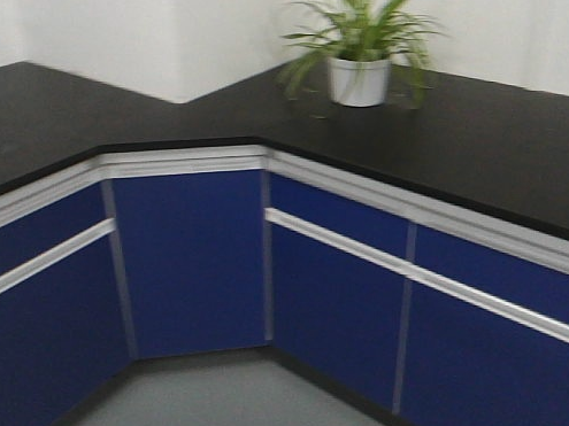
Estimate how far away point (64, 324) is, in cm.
137.7
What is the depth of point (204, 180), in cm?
140.4
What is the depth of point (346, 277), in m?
1.372
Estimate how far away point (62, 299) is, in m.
1.357
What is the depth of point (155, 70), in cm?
153.2
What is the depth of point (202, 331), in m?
1.597
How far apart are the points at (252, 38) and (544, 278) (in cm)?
104.6
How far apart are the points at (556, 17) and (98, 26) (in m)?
1.283
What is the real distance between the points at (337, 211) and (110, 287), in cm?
63.4
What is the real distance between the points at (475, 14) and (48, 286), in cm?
137.3
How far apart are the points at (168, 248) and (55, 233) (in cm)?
28.6
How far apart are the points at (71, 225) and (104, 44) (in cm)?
58.8
